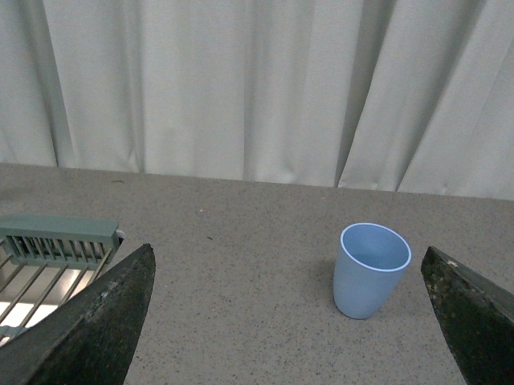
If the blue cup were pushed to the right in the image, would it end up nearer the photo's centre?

no

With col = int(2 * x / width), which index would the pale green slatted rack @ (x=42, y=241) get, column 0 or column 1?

column 0

